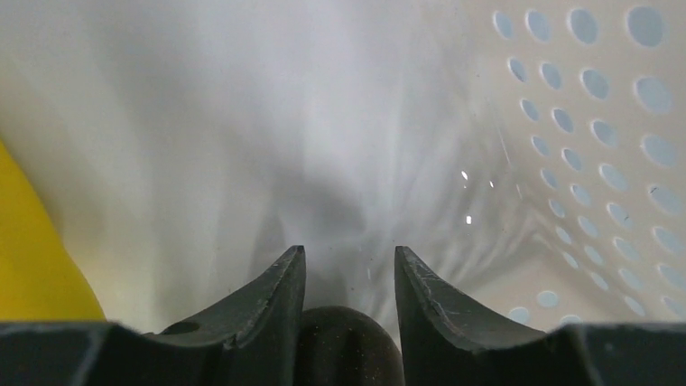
With the camera looking straight north, which compass direction, west or east, leads from the yellow fruit located at (29,287) toward the dark purple fruit located at (347,371)?
Options: east | west
-> east
If a level laser beam moves downward across the image from its top, which of the dark purple fruit located at (347,371) or the yellow fruit located at (29,287) does it cross first?
Options: the dark purple fruit | the yellow fruit
-> the yellow fruit
Suppose a light puff of air blows the yellow fruit located at (29,287) slightly toward the camera's left. Do the yellow fruit located at (29,287) and the dark purple fruit located at (347,371) end up further apart or closer together?
Options: closer together | further apart
-> further apart
